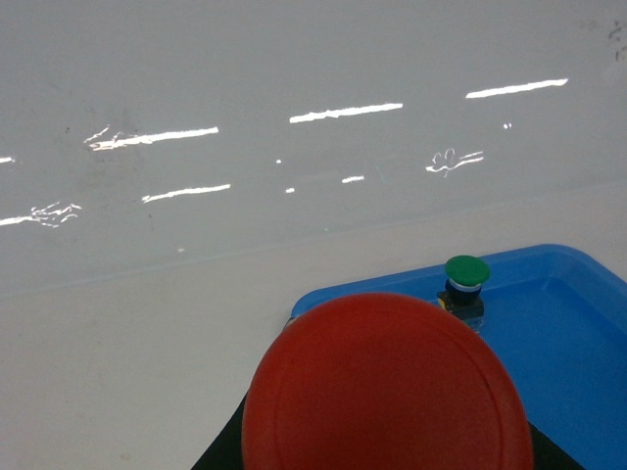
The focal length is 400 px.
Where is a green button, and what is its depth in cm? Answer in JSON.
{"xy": [466, 269], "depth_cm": 34.2}
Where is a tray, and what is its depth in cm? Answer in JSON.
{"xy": [555, 307], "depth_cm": 40.5}
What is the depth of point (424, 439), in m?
0.063
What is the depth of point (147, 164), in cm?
50.0
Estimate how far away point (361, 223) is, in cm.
56.5
